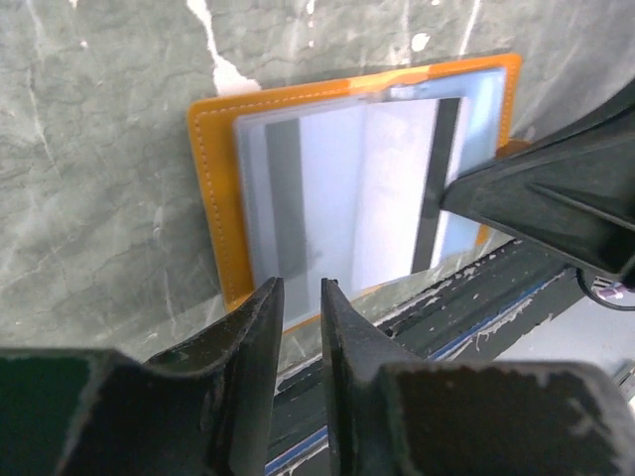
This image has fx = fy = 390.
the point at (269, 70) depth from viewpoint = 12.7 centimetres.
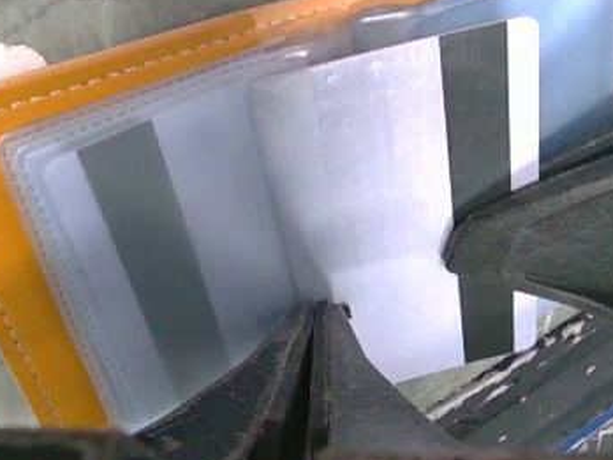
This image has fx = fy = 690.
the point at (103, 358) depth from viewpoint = 13.3 centimetres.
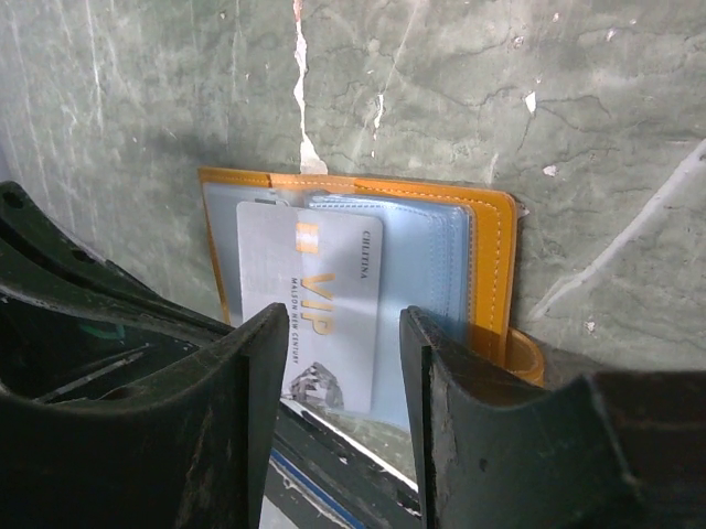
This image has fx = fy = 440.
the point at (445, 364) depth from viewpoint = 9.0 centimetres.
